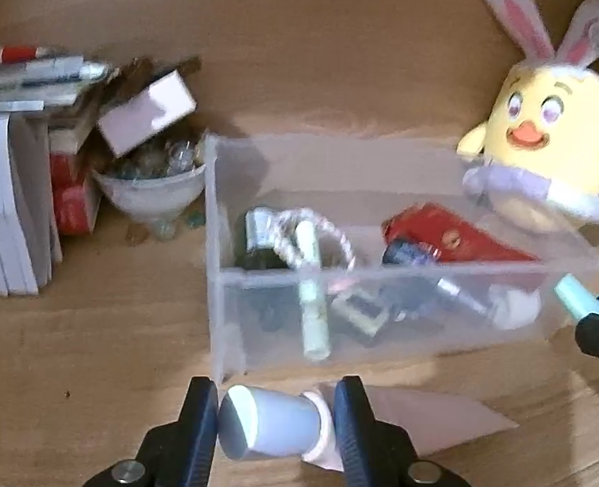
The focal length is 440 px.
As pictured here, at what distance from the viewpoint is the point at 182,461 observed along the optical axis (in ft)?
0.254

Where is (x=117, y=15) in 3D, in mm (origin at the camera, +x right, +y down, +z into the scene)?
(-154, -203, 318)

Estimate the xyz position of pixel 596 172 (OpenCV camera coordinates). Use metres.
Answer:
(0.277, -0.072, 0.333)

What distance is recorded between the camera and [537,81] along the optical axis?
1.161 feet

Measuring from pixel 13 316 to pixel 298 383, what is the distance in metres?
0.199

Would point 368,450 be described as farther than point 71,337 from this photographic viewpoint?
No

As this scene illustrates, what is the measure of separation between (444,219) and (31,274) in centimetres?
31.3

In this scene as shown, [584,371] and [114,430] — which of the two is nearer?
[114,430]

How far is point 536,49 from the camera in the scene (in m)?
0.380

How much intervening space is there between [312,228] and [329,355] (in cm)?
9.1

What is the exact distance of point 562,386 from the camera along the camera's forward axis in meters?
0.250

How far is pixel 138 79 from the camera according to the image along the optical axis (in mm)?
293

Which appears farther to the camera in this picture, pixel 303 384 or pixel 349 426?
pixel 303 384

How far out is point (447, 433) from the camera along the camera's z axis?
19.8 cm

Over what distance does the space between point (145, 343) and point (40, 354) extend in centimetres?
6.9

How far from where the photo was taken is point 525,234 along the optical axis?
0.330 m

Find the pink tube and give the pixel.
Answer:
(419, 415)

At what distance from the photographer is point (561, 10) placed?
396mm
